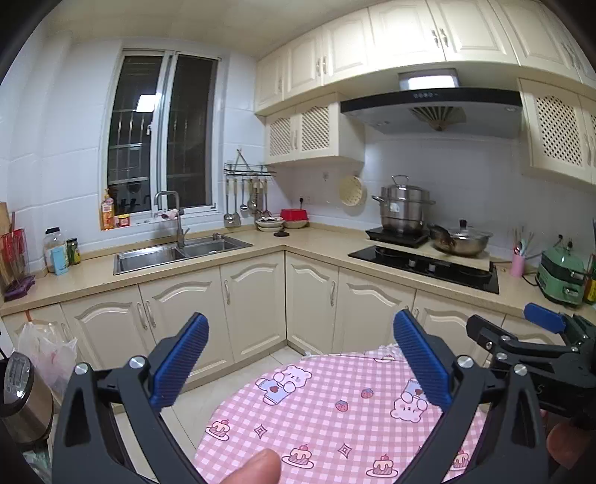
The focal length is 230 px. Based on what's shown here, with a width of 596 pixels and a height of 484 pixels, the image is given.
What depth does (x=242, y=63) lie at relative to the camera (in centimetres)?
143.7

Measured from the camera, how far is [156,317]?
0.904 m

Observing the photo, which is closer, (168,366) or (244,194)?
(168,366)

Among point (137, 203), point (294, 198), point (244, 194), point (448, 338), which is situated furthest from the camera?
point (294, 198)

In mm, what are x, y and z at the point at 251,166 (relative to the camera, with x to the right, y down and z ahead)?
(-398, -676, 1759)

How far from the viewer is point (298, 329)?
1.450m

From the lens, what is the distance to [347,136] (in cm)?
133.1

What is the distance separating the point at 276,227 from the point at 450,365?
68.98 inches

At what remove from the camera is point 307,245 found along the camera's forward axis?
1.372m

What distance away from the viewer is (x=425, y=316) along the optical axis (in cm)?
82.6

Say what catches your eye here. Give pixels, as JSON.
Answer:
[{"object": "white plastic bag", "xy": [48, 357]}, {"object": "steel kettle", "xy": [22, 402]}]

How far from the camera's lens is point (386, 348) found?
1.881 ft

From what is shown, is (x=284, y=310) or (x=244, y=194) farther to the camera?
(x=244, y=194)

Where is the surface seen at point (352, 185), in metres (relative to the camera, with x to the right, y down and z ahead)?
(0.377, -0.459, 1.579)

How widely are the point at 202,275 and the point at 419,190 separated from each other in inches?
46.09

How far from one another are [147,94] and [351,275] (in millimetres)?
1841

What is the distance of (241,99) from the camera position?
154.7 cm

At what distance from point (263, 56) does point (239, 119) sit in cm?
65.5
